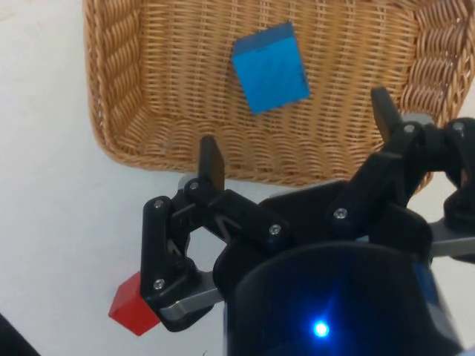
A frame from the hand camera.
how wide would u say the blue cube is
1. 50 mm
2. 24 mm
3. 104 mm
4. 216 mm

1

Find the depth of the blue cube.
1. 601 mm
2. 345 mm

2

